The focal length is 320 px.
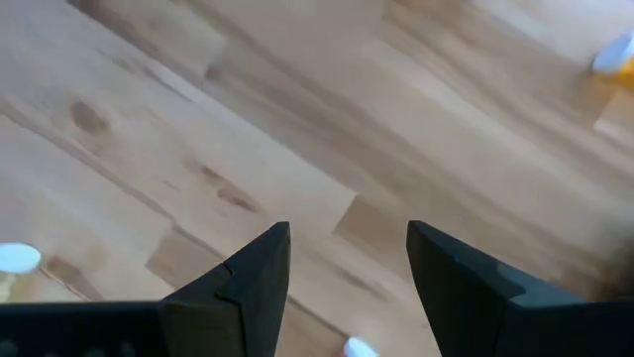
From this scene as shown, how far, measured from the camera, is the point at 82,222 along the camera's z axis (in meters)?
0.239

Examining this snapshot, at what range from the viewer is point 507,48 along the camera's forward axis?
231mm

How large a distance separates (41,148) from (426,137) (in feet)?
0.951

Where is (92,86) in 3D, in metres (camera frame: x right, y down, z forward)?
(-0.176, -0.070, 0.242)

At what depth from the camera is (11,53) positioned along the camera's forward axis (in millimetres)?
245

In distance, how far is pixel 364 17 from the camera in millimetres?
236

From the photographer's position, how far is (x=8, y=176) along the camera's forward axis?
0.795ft

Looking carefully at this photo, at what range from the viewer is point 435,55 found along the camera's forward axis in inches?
9.17

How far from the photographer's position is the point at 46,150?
0.794ft

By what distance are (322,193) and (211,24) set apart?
152mm

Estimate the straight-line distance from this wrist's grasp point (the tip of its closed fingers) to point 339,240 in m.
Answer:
0.125

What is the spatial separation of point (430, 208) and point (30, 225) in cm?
29.9

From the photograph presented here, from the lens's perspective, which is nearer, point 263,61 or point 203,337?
point 203,337

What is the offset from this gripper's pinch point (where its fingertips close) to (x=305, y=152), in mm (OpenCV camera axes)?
(-24, -38, 125)

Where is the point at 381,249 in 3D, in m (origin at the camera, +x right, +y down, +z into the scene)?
(0.042, 0.051, 0.230)

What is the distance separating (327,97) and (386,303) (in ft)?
0.507

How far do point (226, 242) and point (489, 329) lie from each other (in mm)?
201

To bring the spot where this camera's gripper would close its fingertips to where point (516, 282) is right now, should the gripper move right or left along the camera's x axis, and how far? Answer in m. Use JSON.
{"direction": "right", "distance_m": 0.029}

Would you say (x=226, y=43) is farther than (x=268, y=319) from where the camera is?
Yes

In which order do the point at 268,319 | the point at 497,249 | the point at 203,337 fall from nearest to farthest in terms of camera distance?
1. the point at 203,337
2. the point at 268,319
3. the point at 497,249

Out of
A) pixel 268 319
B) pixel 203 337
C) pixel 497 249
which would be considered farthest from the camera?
pixel 497 249

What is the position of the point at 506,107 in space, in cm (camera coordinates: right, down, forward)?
(13.2, -5.1, 23.0)

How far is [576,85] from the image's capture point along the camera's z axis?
22.8 centimetres

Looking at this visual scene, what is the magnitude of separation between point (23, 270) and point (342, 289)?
238mm

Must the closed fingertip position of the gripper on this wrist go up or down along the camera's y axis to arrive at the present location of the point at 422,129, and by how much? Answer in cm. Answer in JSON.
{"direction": "up", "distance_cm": 5.4}

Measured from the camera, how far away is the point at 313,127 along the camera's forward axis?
235 mm

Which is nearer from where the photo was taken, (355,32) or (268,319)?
(268,319)
